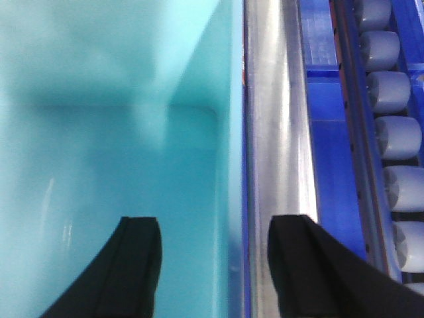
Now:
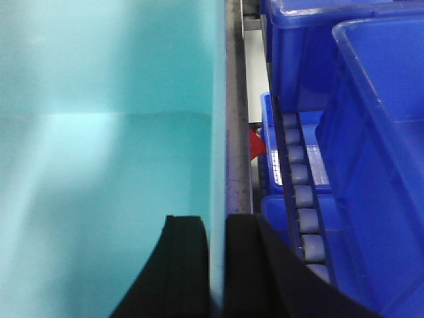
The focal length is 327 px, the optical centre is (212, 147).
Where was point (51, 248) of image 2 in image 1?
out of view
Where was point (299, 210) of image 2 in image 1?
[388, 120]
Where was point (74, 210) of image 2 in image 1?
out of view
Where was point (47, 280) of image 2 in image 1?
out of view
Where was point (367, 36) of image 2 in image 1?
out of view
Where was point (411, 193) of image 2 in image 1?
out of view
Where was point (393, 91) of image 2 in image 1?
out of view
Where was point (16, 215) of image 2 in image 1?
out of view
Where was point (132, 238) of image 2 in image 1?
out of view
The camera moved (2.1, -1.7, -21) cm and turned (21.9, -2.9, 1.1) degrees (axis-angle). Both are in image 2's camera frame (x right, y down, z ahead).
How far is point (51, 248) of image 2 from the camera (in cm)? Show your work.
In image 1: out of view, so can't triangulate
Depth ≈ 22.6 cm
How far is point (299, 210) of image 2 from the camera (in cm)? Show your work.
In image 1: (388, 120)
Lens distortion: small
Without the rotation = (388, 120) rotated by (-21.9, 2.9, -1.1) degrees = (419, 245)
Shift in x = 419 - 299 = 120 px
Pixels from centre = 419 - 212 = 207 px
Depth = (focal length * move right - pixels from centre * move ahead) / shift = (327 * 2.1 - 207 * (-21)) / 120 = (686.7 - (-4347)) / 120 = 5033.7 / 120 = 41.9 cm
